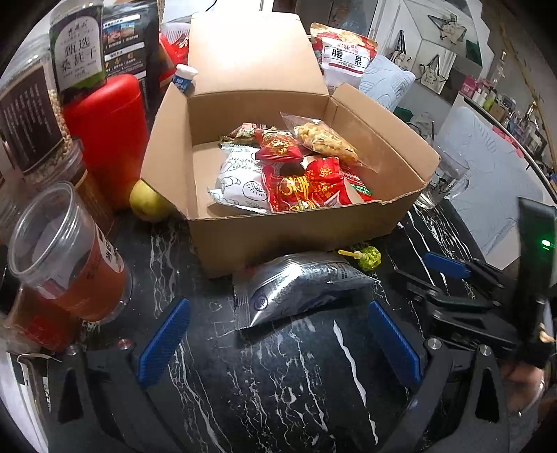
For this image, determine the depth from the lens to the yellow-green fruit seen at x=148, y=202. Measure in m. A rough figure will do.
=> 0.18
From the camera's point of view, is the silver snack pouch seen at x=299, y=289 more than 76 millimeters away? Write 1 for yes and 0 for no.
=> 1
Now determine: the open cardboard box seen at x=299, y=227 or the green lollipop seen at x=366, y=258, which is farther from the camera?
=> green lollipop
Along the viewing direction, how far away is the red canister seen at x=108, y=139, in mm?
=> 143
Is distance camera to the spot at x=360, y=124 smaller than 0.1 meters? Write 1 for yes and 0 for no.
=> 0
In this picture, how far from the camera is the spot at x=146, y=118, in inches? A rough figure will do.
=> 10
